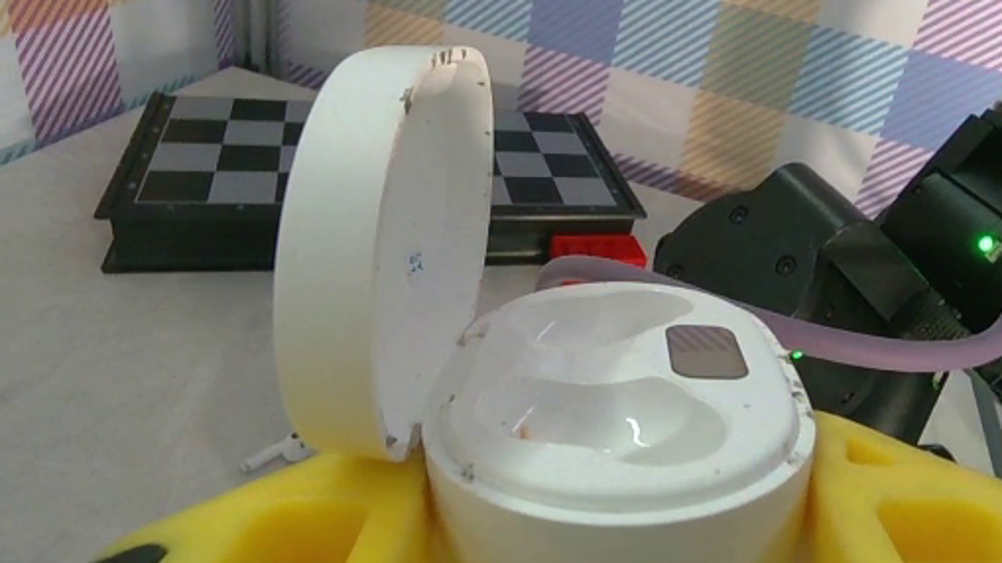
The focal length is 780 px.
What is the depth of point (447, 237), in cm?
9.1
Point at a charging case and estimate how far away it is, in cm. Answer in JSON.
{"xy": [615, 434], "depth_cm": 6.9}
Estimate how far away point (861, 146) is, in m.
0.732
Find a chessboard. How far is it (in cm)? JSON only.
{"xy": [195, 193], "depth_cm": 49.5}
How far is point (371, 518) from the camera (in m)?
0.064
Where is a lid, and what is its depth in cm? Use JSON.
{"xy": [392, 140], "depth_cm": 6.0}
